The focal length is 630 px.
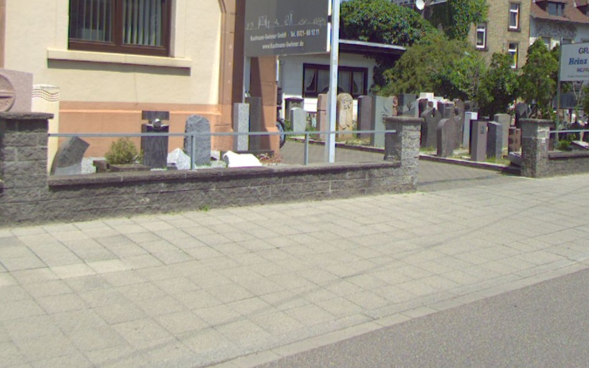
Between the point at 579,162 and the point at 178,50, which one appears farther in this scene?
the point at 579,162

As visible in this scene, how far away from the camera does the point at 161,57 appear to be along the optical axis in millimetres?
9989

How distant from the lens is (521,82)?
19496mm

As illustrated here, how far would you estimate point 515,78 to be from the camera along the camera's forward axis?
64.2ft

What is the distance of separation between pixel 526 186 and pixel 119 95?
666cm

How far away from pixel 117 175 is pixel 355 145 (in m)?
9.74

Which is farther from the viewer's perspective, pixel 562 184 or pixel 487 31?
pixel 487 31

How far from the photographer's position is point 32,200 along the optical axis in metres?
6.00

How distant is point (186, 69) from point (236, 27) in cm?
122

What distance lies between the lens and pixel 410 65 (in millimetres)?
23312

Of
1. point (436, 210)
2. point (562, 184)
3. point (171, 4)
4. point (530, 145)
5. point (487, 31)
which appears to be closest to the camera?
point (436, 210)

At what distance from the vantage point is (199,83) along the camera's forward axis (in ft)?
34.8

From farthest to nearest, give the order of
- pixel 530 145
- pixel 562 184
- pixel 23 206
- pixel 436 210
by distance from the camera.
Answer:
1. pixel 530 145
2. pixel 562 184
3. pixel 436 210
4. pixel 23 206

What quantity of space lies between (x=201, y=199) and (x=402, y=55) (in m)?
17.6

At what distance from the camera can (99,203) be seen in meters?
6.41

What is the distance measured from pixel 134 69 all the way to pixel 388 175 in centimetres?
423

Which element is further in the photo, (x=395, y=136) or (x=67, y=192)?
(x=395, y=136)

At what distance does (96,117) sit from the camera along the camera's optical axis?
9422 mm

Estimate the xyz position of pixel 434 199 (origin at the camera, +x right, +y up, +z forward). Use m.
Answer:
(1.94, -0.19, 9.00)

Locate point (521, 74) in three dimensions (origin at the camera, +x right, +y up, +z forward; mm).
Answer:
(6712, 3143, 18857)

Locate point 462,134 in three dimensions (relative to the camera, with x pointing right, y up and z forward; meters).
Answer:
(4.19, 1.20, 15.99)

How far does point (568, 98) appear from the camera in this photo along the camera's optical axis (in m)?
20.2

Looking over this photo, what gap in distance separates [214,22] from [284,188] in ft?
13.1
